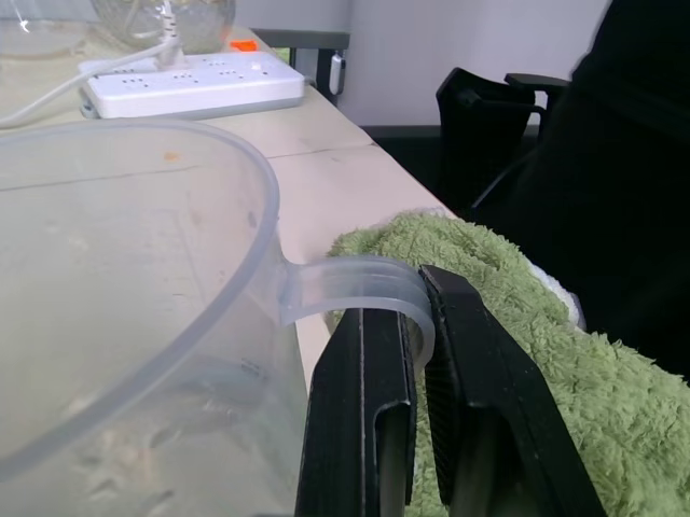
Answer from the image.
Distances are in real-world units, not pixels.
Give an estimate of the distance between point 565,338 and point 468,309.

About 3.9 inches.

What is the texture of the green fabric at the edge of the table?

It has a fluffy, shaggy texture.

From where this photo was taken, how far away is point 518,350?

About 2.7 inches.

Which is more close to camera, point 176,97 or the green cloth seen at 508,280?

The green cloth seen at 508,280.

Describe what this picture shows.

A black gripper holds the handle of a clear plastic container beside a table, with a fuzzy green cloth, a white power strip and a black chair nearby.

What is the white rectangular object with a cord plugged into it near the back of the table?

It is a power strip with several outlets.

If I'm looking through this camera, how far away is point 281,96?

About 16.1 inches.

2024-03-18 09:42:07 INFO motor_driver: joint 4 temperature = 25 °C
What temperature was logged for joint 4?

25 °C

